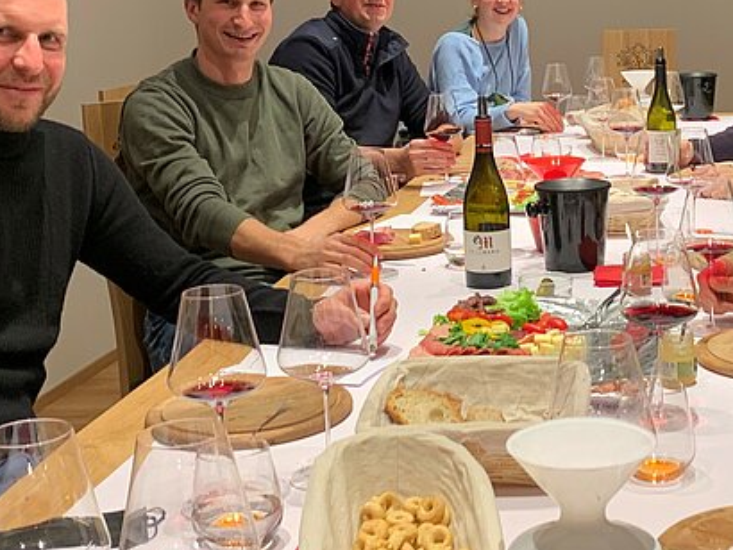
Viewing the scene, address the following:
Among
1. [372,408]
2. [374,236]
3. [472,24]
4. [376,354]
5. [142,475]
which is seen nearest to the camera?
[142,475]

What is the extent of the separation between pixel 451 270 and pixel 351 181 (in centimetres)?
33

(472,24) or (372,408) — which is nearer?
(372,408)

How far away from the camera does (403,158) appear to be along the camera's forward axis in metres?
3.55

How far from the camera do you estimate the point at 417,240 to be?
251 centimetres

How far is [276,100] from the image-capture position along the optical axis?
3.34 metres

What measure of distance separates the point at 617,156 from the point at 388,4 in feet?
4.35

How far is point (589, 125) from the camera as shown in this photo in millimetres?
3592

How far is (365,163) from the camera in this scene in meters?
2.56

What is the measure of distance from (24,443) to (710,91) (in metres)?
4.01

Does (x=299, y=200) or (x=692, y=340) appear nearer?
(x=692, y=340)

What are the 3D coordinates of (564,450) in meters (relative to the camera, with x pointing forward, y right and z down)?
(1.04, 0.16, 0.14)

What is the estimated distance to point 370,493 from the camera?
44.1 inches

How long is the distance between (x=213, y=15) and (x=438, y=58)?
1895 mm

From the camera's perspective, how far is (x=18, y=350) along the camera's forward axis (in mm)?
2137

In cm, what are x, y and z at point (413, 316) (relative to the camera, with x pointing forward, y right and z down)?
(202, 8, 7)

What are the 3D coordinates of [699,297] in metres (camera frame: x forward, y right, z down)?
(1.75, 0.47, 0.03)

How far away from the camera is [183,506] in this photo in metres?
1.01

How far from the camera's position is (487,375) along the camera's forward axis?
145 centimetres

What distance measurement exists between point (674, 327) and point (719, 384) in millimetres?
139

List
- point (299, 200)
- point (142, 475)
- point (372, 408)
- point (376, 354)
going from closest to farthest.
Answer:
point (142, 475)
point (372, 408)
point (376, 354)
point (299, 200)

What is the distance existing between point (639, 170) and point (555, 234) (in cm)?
95

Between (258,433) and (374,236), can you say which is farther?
(374,236)
